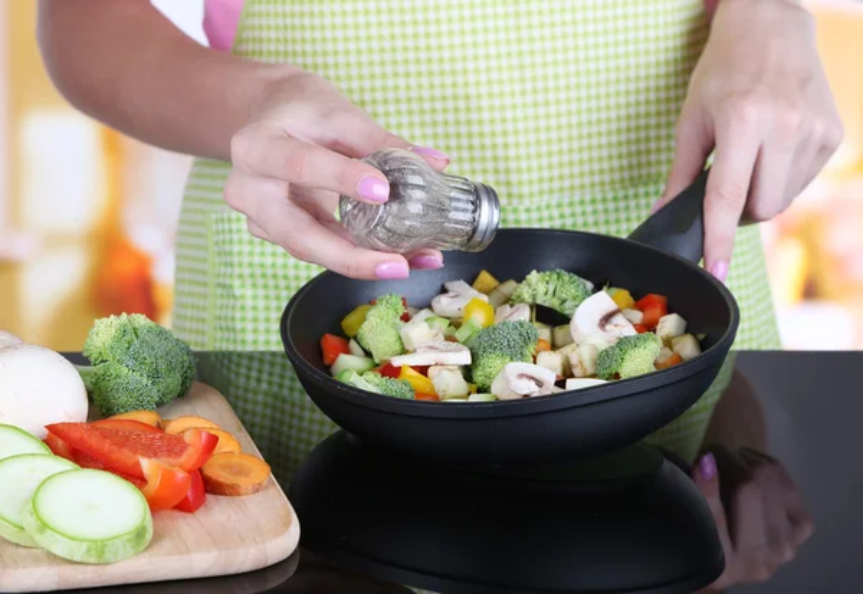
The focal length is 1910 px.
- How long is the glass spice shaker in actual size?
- 87 mm or so.
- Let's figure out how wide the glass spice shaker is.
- 47 mm
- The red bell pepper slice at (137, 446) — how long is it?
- It's about 83 mm long.
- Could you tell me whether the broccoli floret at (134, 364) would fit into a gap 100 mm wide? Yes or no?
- yes
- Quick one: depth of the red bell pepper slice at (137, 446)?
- The depth is 951 mm.
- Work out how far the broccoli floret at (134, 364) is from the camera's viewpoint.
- Looks like 1074 mm.
